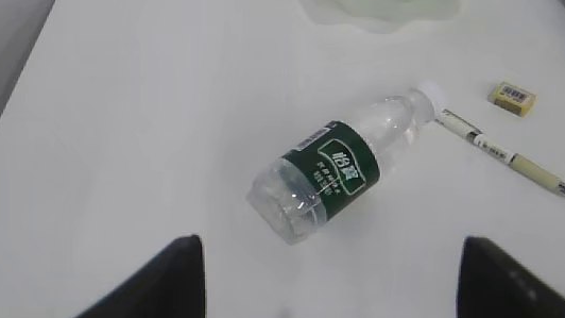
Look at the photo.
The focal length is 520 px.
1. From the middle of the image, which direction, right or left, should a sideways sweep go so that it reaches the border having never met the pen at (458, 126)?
left
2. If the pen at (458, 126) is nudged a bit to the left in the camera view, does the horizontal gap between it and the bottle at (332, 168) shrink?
yes
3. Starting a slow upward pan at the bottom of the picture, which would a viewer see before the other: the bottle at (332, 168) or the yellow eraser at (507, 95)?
the bottle
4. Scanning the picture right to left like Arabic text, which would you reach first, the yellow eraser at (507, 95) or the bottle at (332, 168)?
the yellow eraser
